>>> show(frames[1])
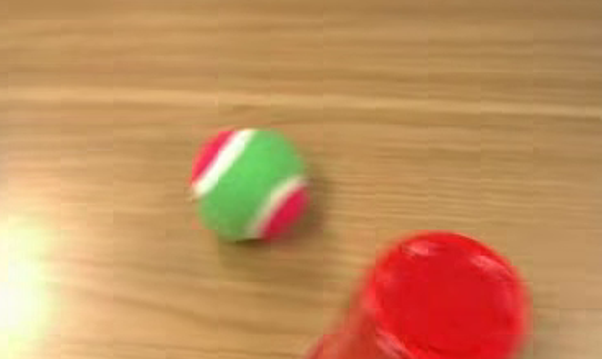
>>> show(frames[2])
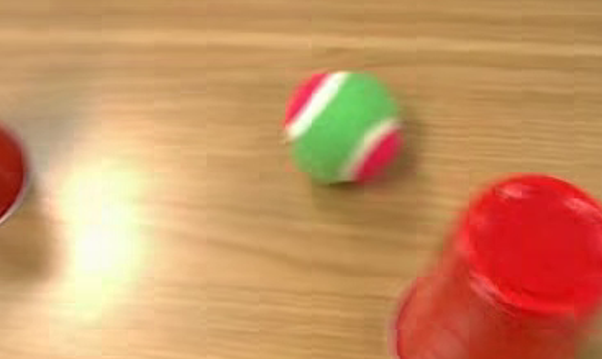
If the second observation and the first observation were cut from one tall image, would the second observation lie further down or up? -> Down
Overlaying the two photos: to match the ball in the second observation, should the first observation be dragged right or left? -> Right
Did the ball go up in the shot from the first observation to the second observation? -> Yes
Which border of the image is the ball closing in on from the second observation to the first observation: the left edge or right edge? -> Left edge
